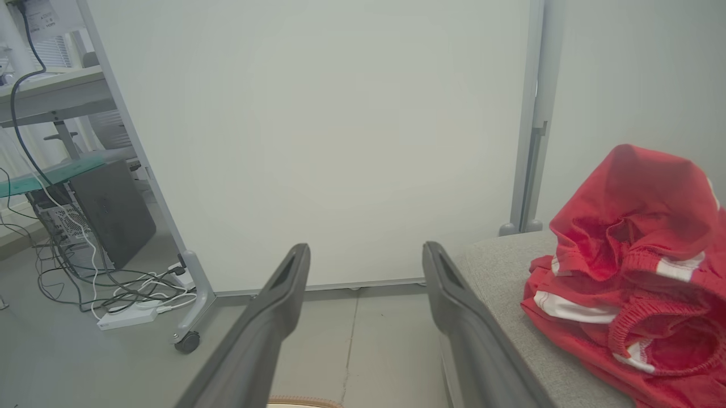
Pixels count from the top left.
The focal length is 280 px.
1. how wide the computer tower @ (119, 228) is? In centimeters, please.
50.0 centimeters
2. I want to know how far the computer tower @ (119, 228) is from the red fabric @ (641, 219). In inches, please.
74.0 inches
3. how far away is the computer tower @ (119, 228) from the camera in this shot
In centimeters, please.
138.8 centimeters
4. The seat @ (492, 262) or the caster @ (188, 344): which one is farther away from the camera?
The caster
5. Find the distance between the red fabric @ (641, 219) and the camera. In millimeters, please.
237 millimeters
